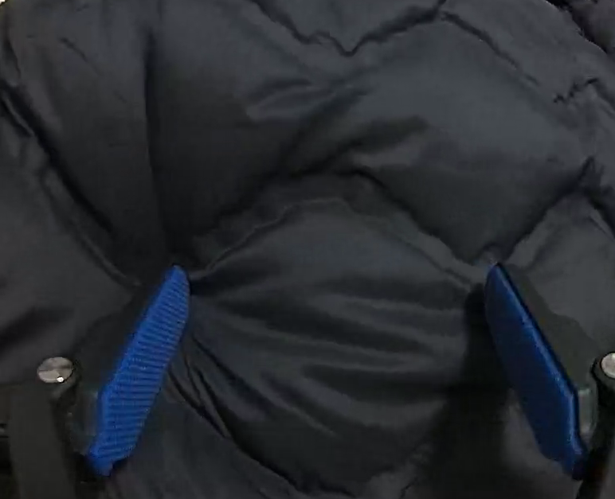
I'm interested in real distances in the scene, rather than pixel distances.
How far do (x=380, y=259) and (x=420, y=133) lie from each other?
0.114 feet

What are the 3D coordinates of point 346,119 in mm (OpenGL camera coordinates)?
(10, 33, -121)

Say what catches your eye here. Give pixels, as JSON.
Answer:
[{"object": "black puffer jacket", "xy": [324, 91]}]

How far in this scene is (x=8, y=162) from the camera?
0.111m

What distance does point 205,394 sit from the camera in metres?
0.109

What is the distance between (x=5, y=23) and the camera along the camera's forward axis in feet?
0.373

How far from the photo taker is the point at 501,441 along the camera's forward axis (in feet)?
0.340

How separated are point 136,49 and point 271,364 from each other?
0.287 feet

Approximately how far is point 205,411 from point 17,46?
0.353 ft

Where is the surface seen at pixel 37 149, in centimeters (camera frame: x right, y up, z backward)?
(-7.2, 2.3, -11.4)

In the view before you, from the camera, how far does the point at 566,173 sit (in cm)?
12.3

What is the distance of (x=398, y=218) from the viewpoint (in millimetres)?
121

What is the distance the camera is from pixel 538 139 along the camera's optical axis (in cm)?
12.3

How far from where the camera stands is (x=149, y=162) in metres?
0.118

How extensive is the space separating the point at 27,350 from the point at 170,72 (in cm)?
8.0
